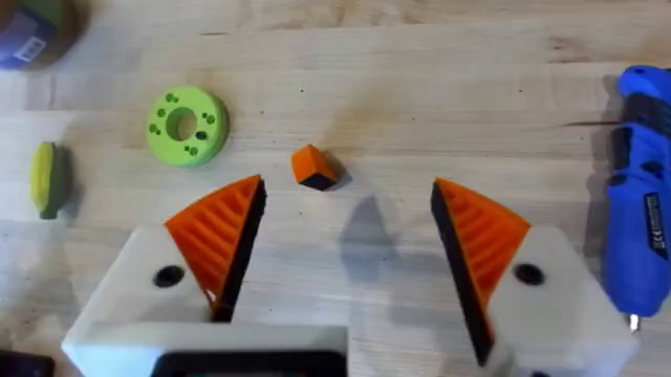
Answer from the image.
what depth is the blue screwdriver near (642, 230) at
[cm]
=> Around 29.6 cm.
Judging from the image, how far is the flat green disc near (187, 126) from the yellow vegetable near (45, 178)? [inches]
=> About 6.6 in apart.
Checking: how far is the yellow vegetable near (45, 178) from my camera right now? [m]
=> The yellow vegetable near (45, 178) sits about 0.428 m away.
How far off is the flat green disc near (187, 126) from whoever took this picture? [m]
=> Depth: 0.429 m.
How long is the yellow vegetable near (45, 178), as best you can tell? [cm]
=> It's 8.8 cm long.
